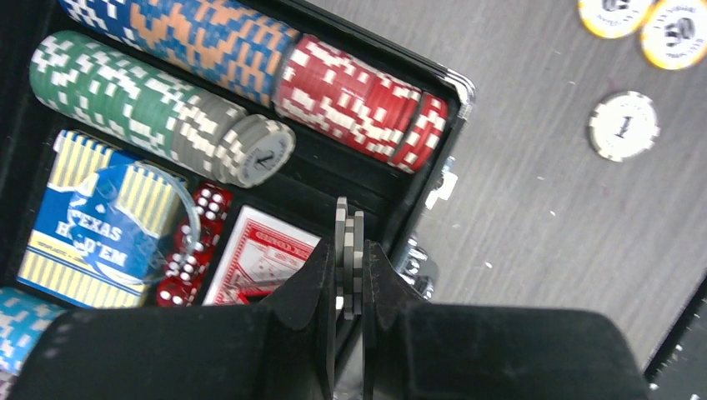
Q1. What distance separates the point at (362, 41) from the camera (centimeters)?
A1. 16.8 centimetres.

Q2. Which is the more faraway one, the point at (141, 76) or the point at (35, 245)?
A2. The point at (35, 245).

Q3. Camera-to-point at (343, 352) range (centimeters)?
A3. 19.4 centimetres.

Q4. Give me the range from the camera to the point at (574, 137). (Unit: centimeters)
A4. 21.0 centimetres.

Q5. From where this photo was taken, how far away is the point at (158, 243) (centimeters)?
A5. 18.7 centimetres.

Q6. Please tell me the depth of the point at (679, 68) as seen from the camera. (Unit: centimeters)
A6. 20.3 centimetres.

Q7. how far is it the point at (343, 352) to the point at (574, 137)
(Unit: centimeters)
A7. 18.1 centimetres.

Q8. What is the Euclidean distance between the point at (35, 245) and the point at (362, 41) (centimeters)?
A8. 20.2 centimetres.

